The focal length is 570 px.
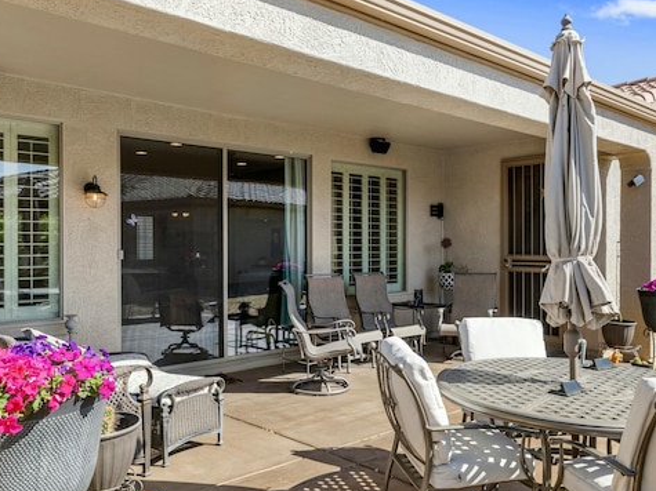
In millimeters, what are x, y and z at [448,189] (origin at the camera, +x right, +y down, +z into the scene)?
(1949, -905, 9223)

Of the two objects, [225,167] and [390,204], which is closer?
[225,167]

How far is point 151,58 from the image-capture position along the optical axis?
479cm

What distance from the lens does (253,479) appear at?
3619 millimetres

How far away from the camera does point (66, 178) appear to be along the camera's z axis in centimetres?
571

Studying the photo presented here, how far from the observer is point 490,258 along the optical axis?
8625mm

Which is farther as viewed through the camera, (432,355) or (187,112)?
(432,355)

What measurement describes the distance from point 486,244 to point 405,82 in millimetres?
5010

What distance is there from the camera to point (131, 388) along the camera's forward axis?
4200mm

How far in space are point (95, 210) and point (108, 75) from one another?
1361mm

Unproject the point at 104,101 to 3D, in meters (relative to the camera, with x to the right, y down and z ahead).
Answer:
(-2.25, -1.46, 5.93)

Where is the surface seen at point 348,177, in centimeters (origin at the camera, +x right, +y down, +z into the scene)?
(30, -97, 817)

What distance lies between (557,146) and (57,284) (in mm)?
4750

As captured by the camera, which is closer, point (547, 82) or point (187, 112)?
point (547, 82)

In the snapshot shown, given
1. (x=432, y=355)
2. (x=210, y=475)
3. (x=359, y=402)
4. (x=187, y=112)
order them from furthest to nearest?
1. (x=432, y=355)
2. (x=187, y=112)
3. (x=359, y=402)
4. (x=210, y=475)

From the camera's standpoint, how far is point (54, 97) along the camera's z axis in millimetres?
5623

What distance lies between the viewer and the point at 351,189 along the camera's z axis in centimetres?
820

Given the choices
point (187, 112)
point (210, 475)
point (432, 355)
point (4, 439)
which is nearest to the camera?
point (4, 439)

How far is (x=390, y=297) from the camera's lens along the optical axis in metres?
8.47

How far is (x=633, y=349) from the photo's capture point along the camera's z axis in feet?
21.1

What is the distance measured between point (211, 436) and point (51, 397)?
88.6 inches

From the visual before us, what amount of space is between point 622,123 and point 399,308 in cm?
359

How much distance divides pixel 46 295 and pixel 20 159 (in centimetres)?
132
